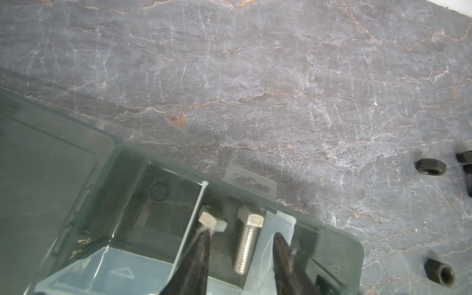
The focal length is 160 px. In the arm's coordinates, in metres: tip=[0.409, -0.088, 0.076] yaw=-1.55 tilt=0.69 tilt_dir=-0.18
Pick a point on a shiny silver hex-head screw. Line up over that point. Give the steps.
Shiny silver hex-head screw: pixel (213, 221)
Where the gripper would land: (228, 217)
Gap right in the picture: about -0.014 m
Gap up in the picture: about 0.001 m
Picture right, in the arm's axes = (cos(yaw), sin(yaw)) = (cos(-1.55), sin(-1.55)) = (0.021, -1.000)
Picture up, in the arm's axes = (-sin(yaw), cos(yaw)) = (1.000, 0.021)
Move = gap right * picture right + gap up * picture up = -0.014 * (0.021, -1.000) + 0.001 * (1.000, 0.021) = (0.001, 0.014) m
Target = tip + move = (0.409, -0.088) + (0.001, 0.014) = (0.410, -0.074) m
Length of the move = sqrt(0.001^2 + 0.014^2) = 0.014 m
Lined up before the move (within 0.02 m)? 0.014 < 0.02, so yes
